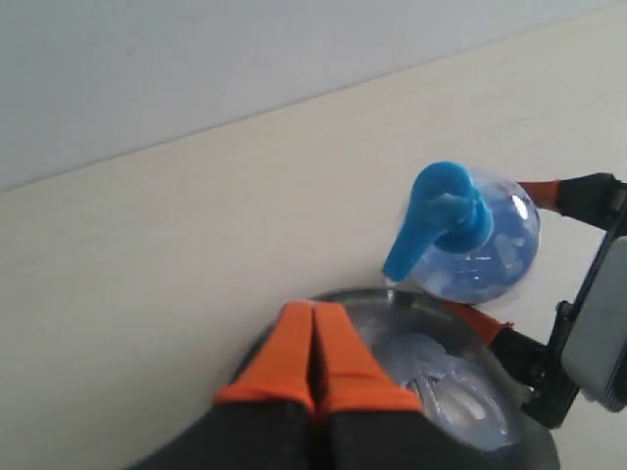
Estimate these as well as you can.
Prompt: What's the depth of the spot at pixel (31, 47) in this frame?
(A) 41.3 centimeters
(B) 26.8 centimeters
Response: A

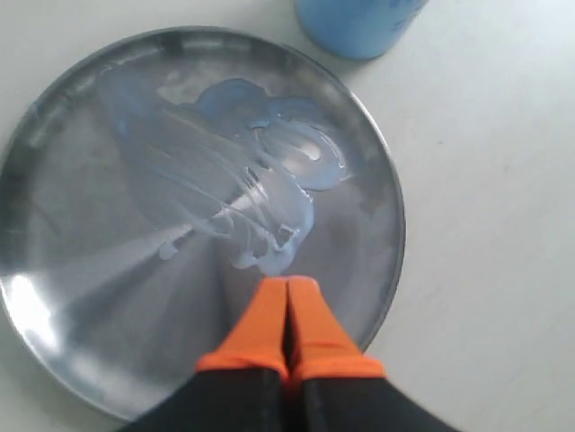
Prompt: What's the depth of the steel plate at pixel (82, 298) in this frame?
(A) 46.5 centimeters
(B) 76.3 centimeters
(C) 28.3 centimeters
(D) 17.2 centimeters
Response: C

